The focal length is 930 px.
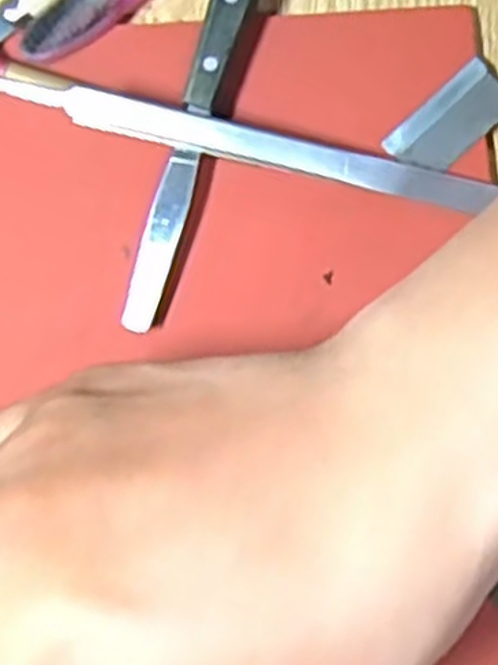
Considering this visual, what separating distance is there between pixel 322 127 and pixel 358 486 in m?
0.123

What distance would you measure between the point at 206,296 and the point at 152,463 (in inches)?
3.38

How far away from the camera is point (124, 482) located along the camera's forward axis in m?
0.177

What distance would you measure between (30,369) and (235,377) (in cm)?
8.6

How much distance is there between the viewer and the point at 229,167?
0.256 metres

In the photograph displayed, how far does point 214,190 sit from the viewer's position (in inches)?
10.13

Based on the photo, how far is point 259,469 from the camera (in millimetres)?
178

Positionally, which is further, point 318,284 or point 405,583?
point 318,284

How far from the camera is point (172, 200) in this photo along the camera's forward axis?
10.08 inches

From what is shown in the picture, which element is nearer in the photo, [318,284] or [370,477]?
[370,477]

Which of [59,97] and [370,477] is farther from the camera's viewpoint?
[59,97]

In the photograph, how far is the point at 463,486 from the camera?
175mm

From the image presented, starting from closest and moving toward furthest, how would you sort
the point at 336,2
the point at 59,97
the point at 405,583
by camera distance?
the point at 405,583 < the point at 59,97 < the point at 336,2

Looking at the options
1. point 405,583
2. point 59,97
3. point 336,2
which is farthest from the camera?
point 336,2

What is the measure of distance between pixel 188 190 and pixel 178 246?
0.016 meters

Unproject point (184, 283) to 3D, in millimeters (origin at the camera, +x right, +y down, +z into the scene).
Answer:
(-17, -14, 259)

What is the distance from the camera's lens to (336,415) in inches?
7.25

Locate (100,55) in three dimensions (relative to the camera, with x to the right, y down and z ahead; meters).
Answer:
(-0.044, -0.082, 0.273)

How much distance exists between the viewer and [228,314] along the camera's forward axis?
25.9 cm

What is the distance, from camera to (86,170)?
27.1 cm

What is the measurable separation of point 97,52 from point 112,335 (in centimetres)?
8.4

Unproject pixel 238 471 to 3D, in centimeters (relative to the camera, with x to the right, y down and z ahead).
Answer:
(-0.1, 2.5, 17.8)

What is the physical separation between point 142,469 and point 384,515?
4.5 cm
